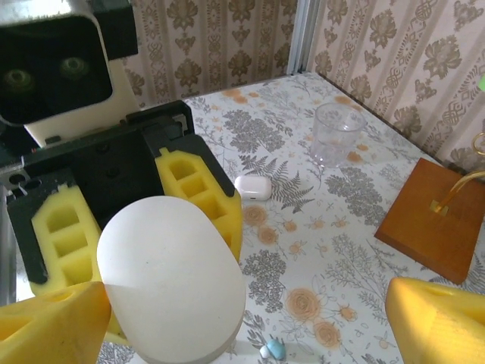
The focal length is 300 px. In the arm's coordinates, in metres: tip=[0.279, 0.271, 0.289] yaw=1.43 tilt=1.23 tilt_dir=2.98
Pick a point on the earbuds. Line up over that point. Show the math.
Earbuds: at (273, 349)
Spot straight below the gripper: (248, 294)
Error right in the picture ≈ 0.047 m
Error up in the picture ≈ 0.056 m (measured parallel to the ground, though from here the point appears below the landing spot)
Picture right, in the arm's axes = (cos(yaw), sin(yaw)) = (cos(1.43), sin(1.43)) = (0.140, 0.990)
Picture up, in the arm's axes = (-sin(yaw), cos(yaw)) = (-0.990, 0.140)
Move = error right × picture right + error up × picture up = 0.047 × (0.140, 0.990) + 0.056 × (-0.990, 0.140) = (-0.049, 0.054) m
Target = tip + move = (0.279, 0.271) + (-0.049, 0.054) = (0.230, 0.325) m
Length of the move = √((-0.049)² + 0.054²) = 0.073 m
Lined up to begin with (within 0.02 m)? 0.073 ≥ 0.02, so no
